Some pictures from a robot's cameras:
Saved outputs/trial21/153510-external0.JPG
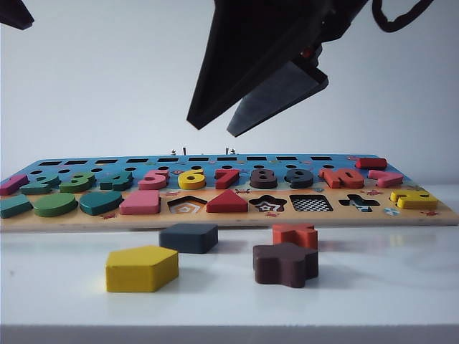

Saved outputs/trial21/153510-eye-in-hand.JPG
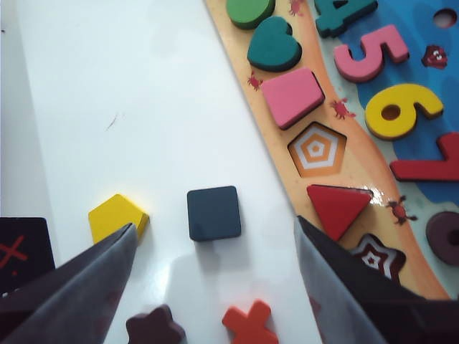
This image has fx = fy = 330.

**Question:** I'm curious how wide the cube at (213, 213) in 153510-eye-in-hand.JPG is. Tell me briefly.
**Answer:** The real width of the cube at (213, 213) in 153510-eye-in-hand.JPG is roughly 3.2 cm.

